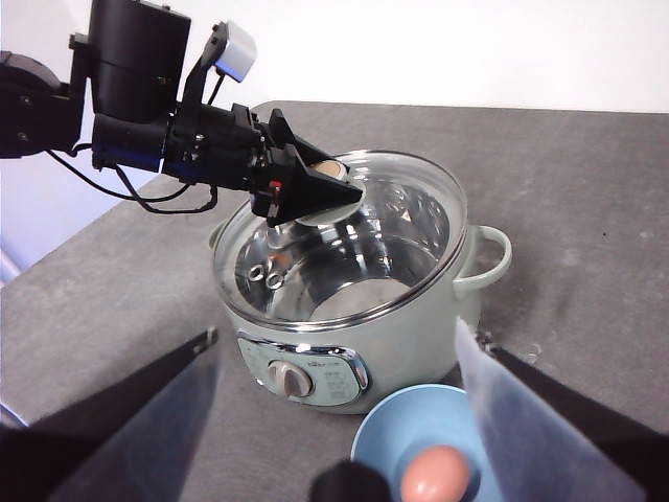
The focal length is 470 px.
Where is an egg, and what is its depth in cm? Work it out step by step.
Position in the image: (435, 476)
Endpoints: (404, 473), (468, 473)
Size in the image = 468 − 404 = 64 px
True size ≈ 4.7 cm
Depth = focal length × true size / size in the image = 470 × 4.7 / 64 = 34.5 cm
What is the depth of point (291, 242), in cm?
49.8
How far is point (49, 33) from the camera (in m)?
1.16
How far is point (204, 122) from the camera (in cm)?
33.6
